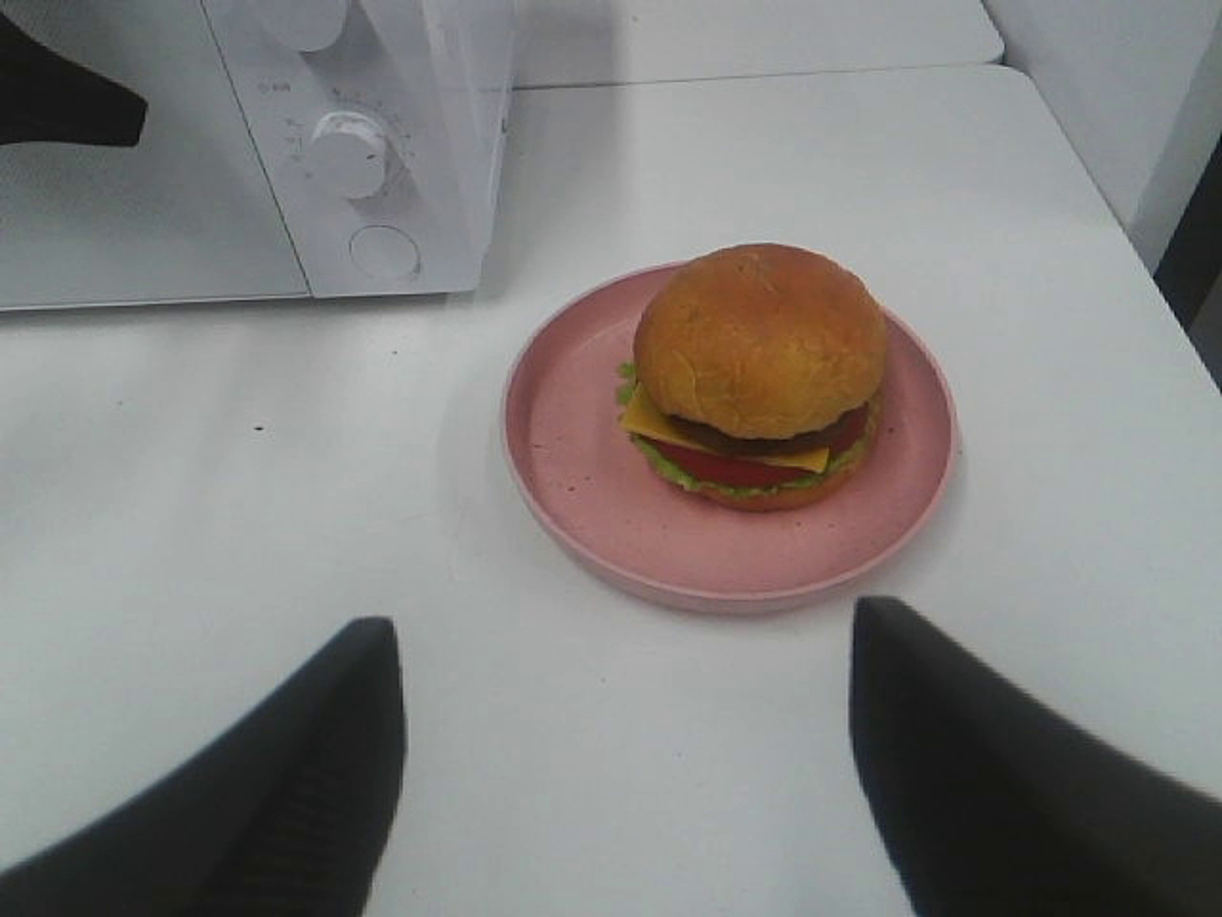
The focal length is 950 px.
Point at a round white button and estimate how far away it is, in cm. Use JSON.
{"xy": [384, 249], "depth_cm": 49.3}
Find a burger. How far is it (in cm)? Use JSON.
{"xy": [753, 390], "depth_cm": 37.7}
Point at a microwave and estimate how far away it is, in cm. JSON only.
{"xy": [201, 151], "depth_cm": 44.9}
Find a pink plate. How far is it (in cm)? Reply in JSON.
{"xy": [669, 545], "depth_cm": 42.5}
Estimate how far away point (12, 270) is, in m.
0.50
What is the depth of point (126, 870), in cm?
6.7
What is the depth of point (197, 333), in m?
0.54
